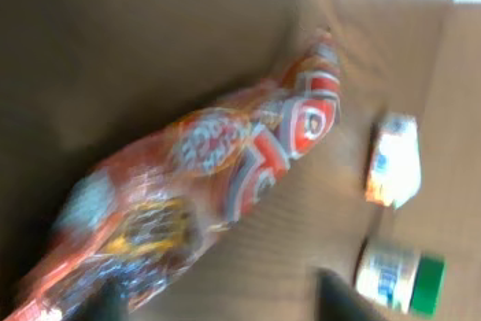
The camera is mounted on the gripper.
**Someone behind the camera has a finger on the wrapper. Should I tell them to slide it left or right to reach the green-capped bottle seen at (398, 276)? Answer in JSON.**
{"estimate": "right"}

**If the green-capped bottle seen at (398, 276) should be pushed away from the wrapper, do the fingers go on its right or left side in the camera image? Answer in JSON.**
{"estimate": "left"}

**If you pan a magnifier upward starting at the photo's bottom edge, which of the wrapper or the green-capped bottle seen at (398, 276) does it pass over first? Answer in JSON.**
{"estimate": "the green-capped bottle"}

